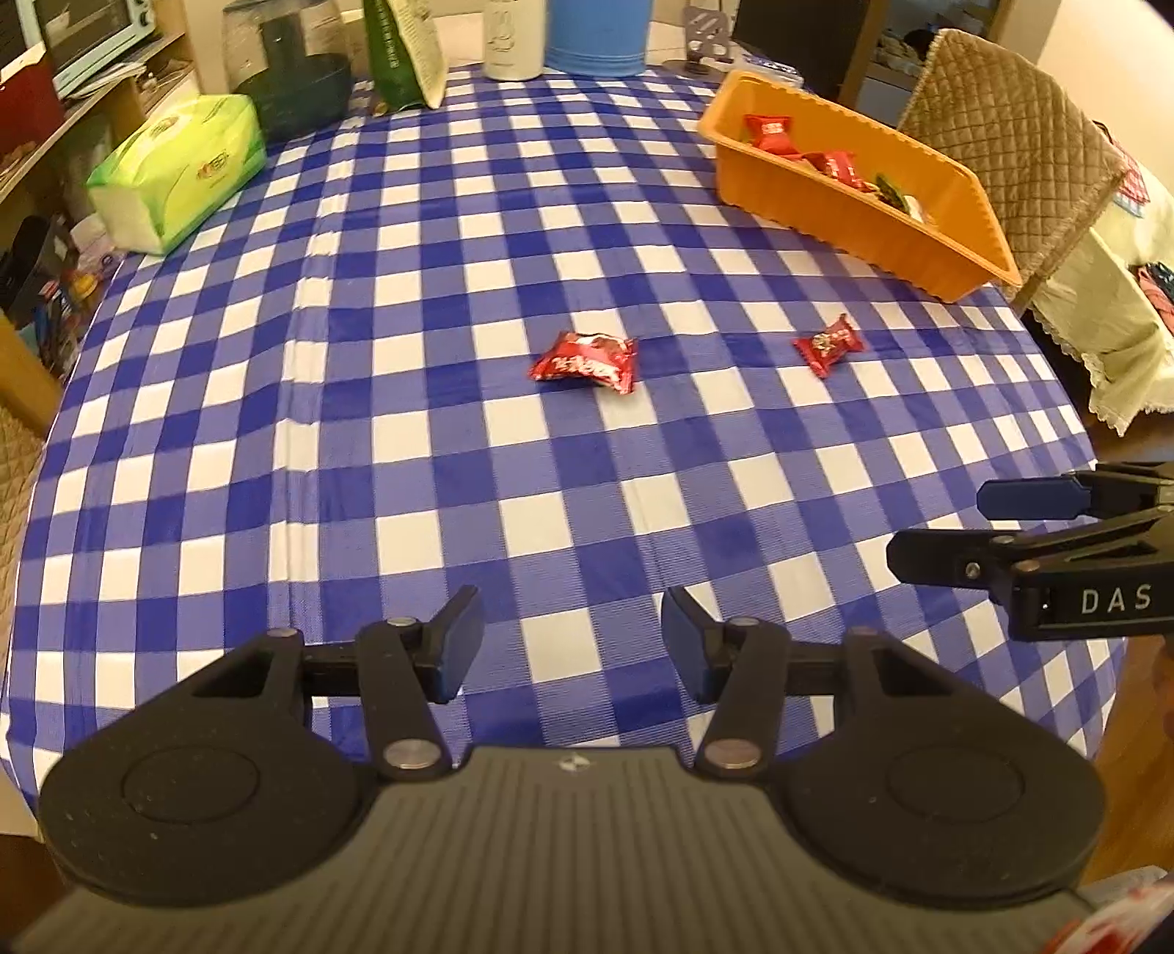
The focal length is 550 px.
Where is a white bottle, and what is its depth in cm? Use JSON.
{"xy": [515, 24], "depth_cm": 43.2}
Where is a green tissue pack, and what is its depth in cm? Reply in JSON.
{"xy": [177, 170], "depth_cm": 29.1}
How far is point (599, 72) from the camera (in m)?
0.51
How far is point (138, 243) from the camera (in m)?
0.31
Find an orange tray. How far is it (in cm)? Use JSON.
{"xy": [952, 256], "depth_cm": 31.3}
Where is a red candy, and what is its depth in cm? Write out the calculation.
Location: (605, 359)
Endpoints: (546, 353), (634, 367)
Size in the image = √((634 − 546)² + (367 − 353)²) = 89 px
Physical size ≈ 4.5 cm
Distance = focal length × physical size ÷ size in the image = 550 × 4.5 ÷ 89 = 27.8 cm
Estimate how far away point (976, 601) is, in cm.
23.3
